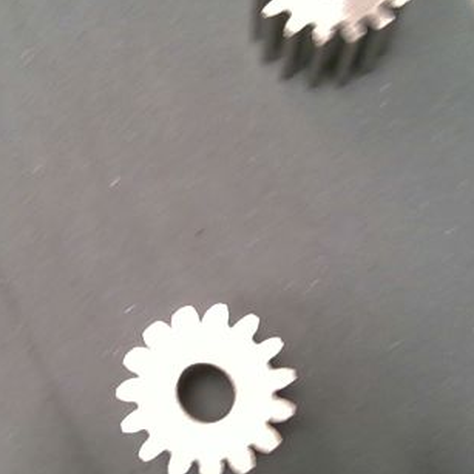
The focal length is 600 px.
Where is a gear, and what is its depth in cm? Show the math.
Position in the image: (182, 345)
Edge pixels: (118, 389), (278, 396)
Apparent size = √((278 − 118)² + (396 − 389)²) = 160 px
Actual size ≈ 3.9 cm
Depth = focal length × actual size ÷ apparent size = 600 × 3.9 ÷ 160 = 14.6 cm
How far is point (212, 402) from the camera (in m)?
0.165
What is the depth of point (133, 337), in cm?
17.1
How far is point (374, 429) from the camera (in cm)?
16.2
